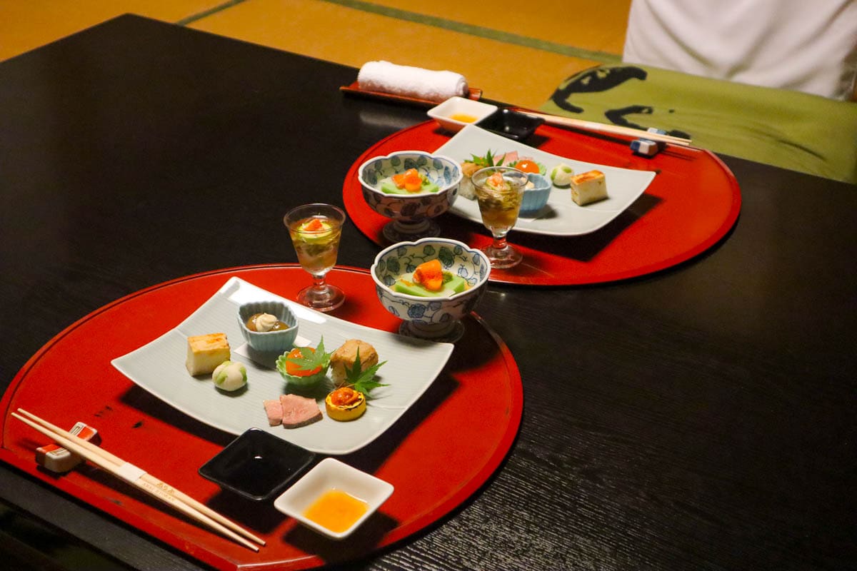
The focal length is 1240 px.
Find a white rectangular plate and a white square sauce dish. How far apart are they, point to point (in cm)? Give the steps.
White rectangular plate: at (271, 385), depth ≈ 104.6 cm
White square sauce dish: at (333, 498), depth ≈ 92.3 cm
Gap across the image ≈ 9.7 cm
Depth gap = 104.6 − 92.3 = 12.3 cm
Total distance = √(gap across the image² + depth gap²) = √(9.7² + 12.3²) = 15.7 cm
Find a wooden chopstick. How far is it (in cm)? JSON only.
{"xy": [141, 480], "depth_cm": 92.8}
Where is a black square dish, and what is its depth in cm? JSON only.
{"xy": [257, 465], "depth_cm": 94.6}
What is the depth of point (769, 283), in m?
1.208
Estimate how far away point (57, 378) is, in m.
1.050
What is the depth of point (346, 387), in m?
1.021
